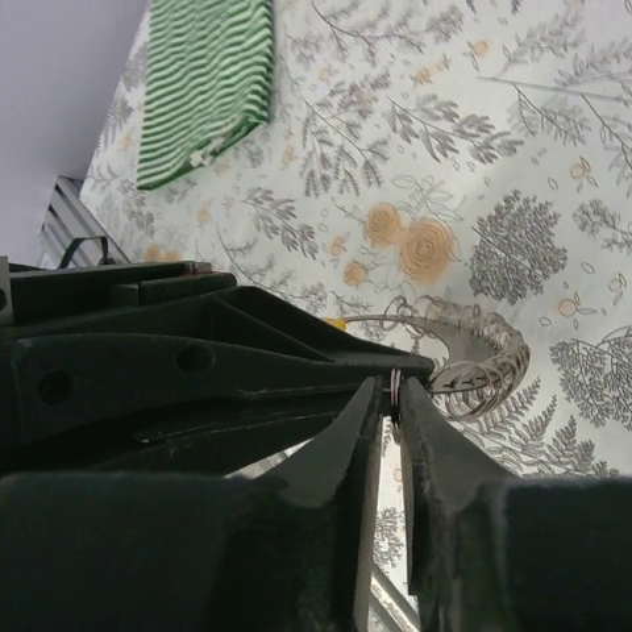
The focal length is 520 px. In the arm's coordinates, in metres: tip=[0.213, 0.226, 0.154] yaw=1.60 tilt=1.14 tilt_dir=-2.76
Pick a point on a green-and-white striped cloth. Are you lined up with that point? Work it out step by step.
Green-and-white striped cloth: at (210, 62)
Where the gripper would land, going straight down: (564, 390)
Offset right in the picture ≈ -0.303 m
Offset up in the picture ≈ 0.299 m
Picture right, in the arm's axes = (cos(yaw), sin(yaw)) = (cos(1.60), sin(1.60)) = (-0.029, 1.000)
Picture up, in the arm's axes = (-sin(yaw), cos(yaw)) = (-1.000, -0.029)
Move = offset right × picture right + offset up × picture up = -0.303 × (-0.029, 1.000) + 0.299 × (-1.000, -0.029) = (-0.290, -0.312) m
Target = tip + move = (0.213, 0.226) + (-0.290, -0.312) = (-0.077, -0.086) m
Length of the move = √((-0.290)² + (-0.312)²) = 0.426 m
Lined up (within 0.02 m)? 0.426 ≥ 0.02, so no
